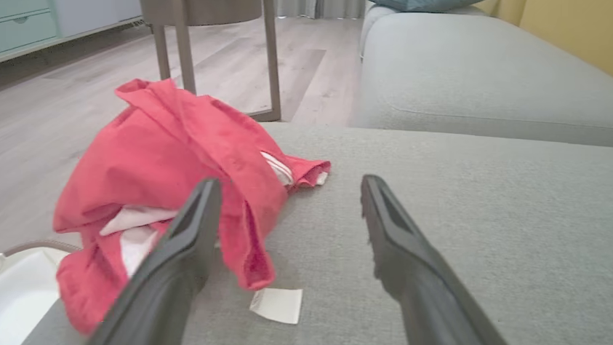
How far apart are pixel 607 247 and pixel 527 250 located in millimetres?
66

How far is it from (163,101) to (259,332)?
7.49 inches

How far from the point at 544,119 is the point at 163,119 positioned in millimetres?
640

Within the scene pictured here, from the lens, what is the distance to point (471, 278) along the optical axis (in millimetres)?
266

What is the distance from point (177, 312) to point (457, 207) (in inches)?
12.07

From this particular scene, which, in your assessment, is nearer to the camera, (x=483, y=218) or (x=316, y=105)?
(x=483, y=218)

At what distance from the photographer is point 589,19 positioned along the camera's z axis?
1007 millimetres

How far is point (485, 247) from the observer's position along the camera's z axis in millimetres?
290

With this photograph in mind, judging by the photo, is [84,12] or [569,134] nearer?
[569,134]

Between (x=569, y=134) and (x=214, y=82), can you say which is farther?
(x=214, y=82)

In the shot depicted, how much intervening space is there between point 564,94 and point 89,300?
0.803m

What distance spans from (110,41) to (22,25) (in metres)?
0.954

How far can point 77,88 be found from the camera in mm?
1743

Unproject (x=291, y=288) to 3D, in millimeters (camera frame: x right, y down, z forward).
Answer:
(-11, 84, 262)

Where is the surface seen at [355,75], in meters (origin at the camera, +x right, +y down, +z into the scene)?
(0.269, -0.541, 1.965)

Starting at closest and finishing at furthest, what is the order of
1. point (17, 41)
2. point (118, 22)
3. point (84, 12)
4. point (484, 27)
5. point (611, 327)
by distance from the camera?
1. point (611, 327)
2. point (484, 27)
3. point (17, 41)
4. point (84, 12)
5. point (118, 22)

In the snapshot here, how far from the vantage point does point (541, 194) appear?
350mm

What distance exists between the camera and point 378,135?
1.602 ft

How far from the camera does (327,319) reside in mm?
242

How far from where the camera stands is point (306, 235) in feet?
1.004

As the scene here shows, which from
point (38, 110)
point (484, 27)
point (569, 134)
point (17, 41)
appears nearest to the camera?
point (569, 134)

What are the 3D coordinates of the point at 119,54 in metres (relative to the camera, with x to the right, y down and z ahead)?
(-1.293, -0.819, 2.347)

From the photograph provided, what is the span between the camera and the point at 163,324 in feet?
0.221
